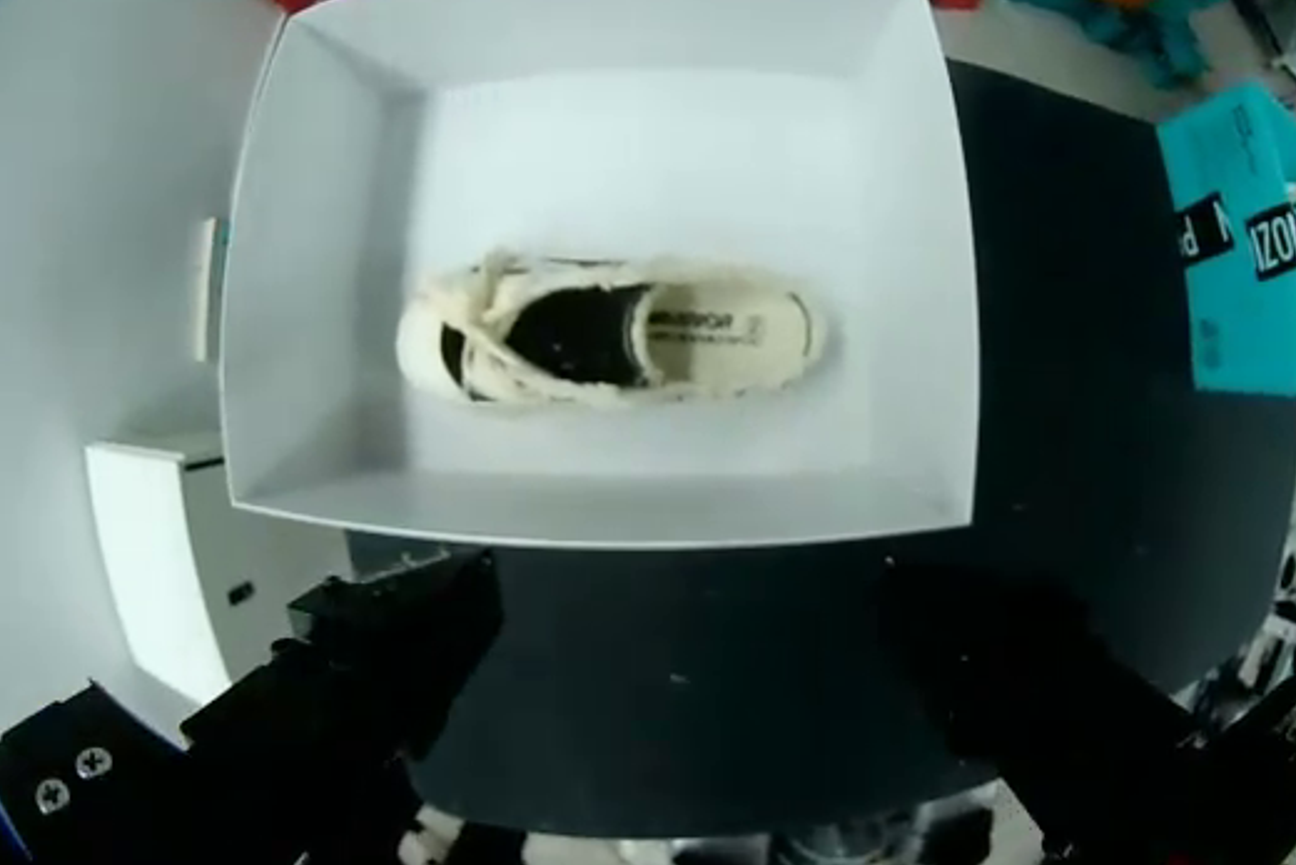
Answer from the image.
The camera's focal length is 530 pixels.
Could you tell me the width of the shoe at pixel (512,330)? No need to be exact.
The width across the shoe at pixel (512,330) works out to 3 inches.
Compute the depth of the box at pixel (646,98) in camera coordinates. No need to be exact.
From the viewpoint of this photo, the box at pixel (646,98) is 13 inches away.
Quick check: how far is the box at pixel (646,98) from the shoe at pixel (512,330)? No need to be exact.
As the crow flies, the box at pixel (646,98) to the shoe at pixel (512,330) is 8 inches.
